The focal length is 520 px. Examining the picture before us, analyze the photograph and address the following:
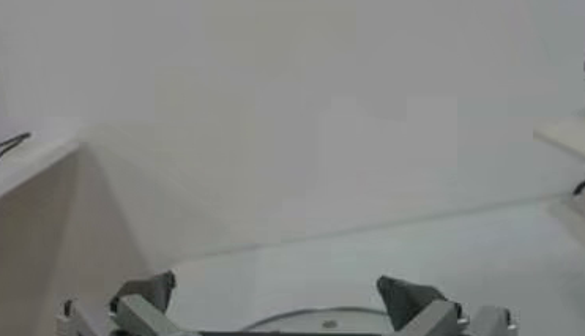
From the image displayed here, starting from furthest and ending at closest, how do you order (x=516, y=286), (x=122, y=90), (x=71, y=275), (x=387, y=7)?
(x=71, y=275)
(x=122, y=90)
(x=387, y=7)
(x=516, y=286)

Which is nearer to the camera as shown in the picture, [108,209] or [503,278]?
[503,278]

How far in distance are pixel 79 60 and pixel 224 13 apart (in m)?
0.205

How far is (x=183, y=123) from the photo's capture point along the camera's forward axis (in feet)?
2.217

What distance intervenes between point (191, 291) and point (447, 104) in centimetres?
38.7

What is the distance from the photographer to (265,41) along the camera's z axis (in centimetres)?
63.9

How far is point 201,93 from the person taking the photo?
0.663 m

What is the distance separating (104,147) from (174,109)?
0.375 feet

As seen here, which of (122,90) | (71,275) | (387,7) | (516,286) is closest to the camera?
(516,286)

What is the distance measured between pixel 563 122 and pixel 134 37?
1.657ft

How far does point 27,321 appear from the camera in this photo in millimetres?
774

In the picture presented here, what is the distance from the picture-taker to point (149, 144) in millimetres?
687

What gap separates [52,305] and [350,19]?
1.955ft

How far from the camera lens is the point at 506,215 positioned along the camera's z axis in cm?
64.3

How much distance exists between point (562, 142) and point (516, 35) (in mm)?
347

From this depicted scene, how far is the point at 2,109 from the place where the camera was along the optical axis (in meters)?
0.689

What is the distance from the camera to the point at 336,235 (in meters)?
0.690

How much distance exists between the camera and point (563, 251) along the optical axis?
54.6 cm

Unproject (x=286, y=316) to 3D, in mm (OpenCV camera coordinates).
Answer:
(-7, 149, 526)

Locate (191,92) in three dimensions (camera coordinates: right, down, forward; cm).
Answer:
(-13.2, -9.8, 66.3)

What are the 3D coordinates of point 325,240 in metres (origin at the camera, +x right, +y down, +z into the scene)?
(0.042, 0.095, 0.687)

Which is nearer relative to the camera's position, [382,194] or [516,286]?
[516,286]

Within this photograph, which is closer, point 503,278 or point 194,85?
point 503,278
